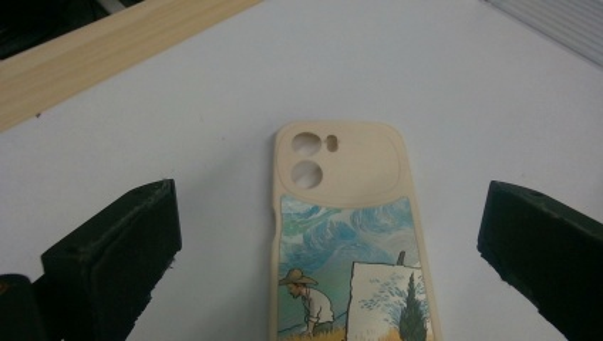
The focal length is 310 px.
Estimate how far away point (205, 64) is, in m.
0.228
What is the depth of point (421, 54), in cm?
24.7
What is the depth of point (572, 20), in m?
0.280
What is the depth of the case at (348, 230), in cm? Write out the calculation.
True span ≈ 7.7 cm
Edges: (275, 230), (420, 230)
Span in the image = 420 − 275 = 145 px
Distance = focal length × true span ÷ span in the image = 310 × 7.7 ÷ 145 = 16.5 cm
